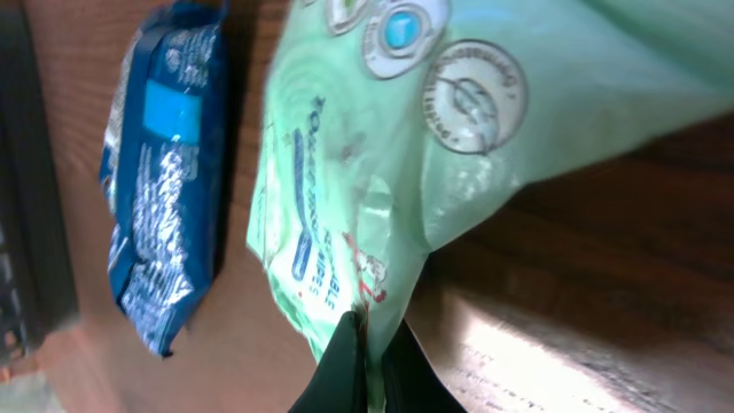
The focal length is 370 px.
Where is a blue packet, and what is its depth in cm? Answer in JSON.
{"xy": [164, 132], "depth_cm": 13.1}
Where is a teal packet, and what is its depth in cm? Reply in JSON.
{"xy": [444, 101], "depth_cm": 7.2}
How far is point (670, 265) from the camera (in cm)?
7.3
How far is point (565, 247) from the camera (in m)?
0.084
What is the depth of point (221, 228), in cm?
17.5
